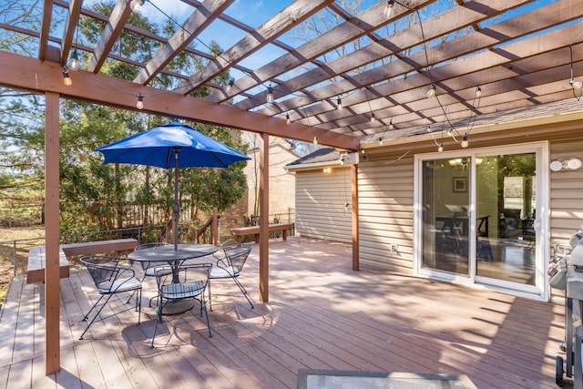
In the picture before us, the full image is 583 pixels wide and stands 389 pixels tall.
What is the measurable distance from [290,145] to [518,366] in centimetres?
1503

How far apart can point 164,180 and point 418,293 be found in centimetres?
706

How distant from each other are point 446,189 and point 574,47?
2734 mm

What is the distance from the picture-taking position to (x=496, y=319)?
3.45 meters

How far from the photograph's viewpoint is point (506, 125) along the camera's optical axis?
3.90m

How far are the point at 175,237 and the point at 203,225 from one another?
459 centimetres

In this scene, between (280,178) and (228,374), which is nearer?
(228,374)

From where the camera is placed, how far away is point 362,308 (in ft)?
12.4

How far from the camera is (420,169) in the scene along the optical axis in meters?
5.22

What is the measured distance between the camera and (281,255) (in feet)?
22.7

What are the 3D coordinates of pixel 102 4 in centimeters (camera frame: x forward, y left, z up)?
(671, 435, 438)

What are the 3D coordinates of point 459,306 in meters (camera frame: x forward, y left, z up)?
(3.85, -2.22, -1.48)

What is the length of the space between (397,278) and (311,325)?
2486 mm

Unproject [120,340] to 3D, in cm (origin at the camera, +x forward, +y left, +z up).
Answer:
(292, 171, -146)

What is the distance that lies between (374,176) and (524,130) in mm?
2526

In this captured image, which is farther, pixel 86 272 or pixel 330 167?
pixel 330 167

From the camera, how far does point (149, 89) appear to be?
3.03 meters

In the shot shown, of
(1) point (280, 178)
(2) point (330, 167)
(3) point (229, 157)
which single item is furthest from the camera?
(1) point (280, 178)

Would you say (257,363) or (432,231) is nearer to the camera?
(257,363)

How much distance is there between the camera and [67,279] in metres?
4.93

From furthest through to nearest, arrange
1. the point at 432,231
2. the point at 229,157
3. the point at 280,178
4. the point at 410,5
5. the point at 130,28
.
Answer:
1. the point at 280,178
2. the point at 432,231
3. the point at 229,157
4. the point at 130,28
5. the point at 410,5

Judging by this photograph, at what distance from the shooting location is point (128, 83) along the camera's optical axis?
290 centimetres

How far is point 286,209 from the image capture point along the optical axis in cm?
1458
